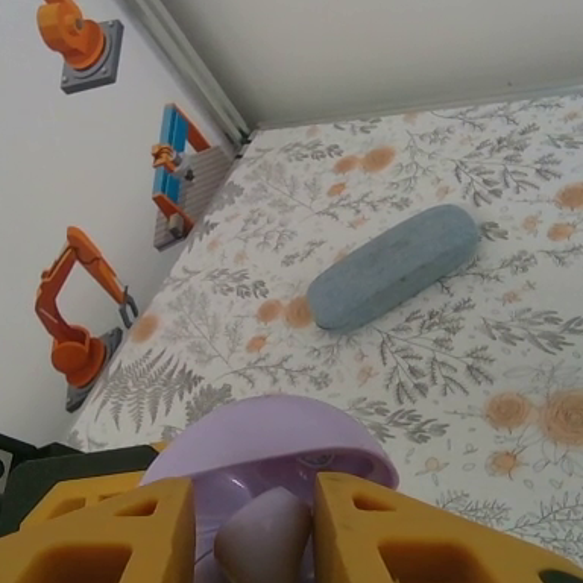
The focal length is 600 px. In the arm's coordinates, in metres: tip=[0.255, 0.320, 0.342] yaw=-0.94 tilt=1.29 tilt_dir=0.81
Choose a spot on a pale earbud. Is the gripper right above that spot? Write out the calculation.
Pale earbud: at (264, 553)
Going straight down, the gripper lands at: (255, 509)
Error right in the picture ≈ 0.000 m
Error up in the picture ≈ -0.006 m
Picture right, in the arm's axes = (cos(yaw), sin(yaw)) = (cos(-0.94), sin(-0.94)) = (0.590, -0.808)
Picture up, in the arm's axes = (-sin(yaw), cos(yaw)) = (0.808, 0.590)
Move = error right × picture right + error up × picture up = 0.000 × (0.590, -0.808) + (-0.006) × (0.808, 0.590) = (-0.005, -0.004) m
Goal = tip + move = (0.255, 0.320) + (-0.005, -0.004) = (0.250, 0.316) m
Length of the move = √((-0.005)² + (-0.004)²) = 0.006 m
Lined up (within 0.02 m)? 0.006 < 0.02, so yes
